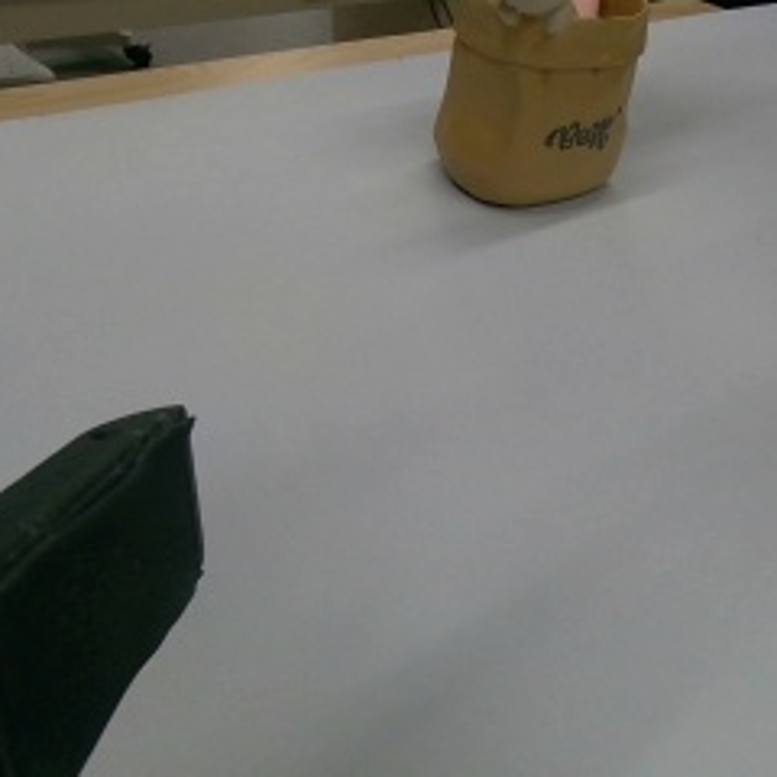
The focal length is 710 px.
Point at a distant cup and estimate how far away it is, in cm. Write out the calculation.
Pixel: (535, 131)
Endpoints: (441, 103), (626, 103)
Size in the image = 626 - 441 = 185 px
True size ≈ 7.8 cm
Distance from the camera = focal length * true size / size in the image = 710 * 7.8 / 185 = 29.9 cm
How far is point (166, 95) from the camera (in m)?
0.37
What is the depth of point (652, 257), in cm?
28.9
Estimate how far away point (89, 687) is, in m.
0.07
